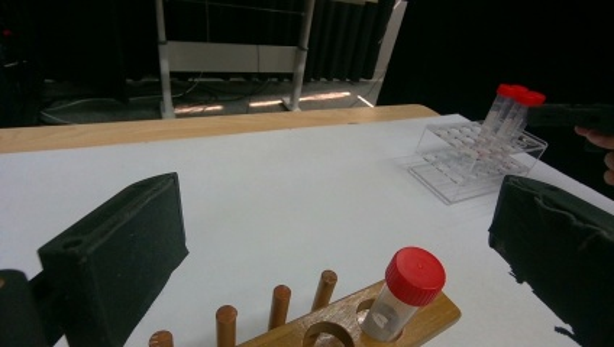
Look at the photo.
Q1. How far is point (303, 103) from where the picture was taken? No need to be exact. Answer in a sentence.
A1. It's about 2.2 m away.

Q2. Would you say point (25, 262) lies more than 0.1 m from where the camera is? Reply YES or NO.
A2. YES

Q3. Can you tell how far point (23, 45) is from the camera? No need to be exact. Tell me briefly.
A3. About 1.6 m.

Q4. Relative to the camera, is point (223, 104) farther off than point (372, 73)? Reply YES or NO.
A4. NO

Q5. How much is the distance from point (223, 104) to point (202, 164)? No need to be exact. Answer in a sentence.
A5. The distance is about 1.7 m.

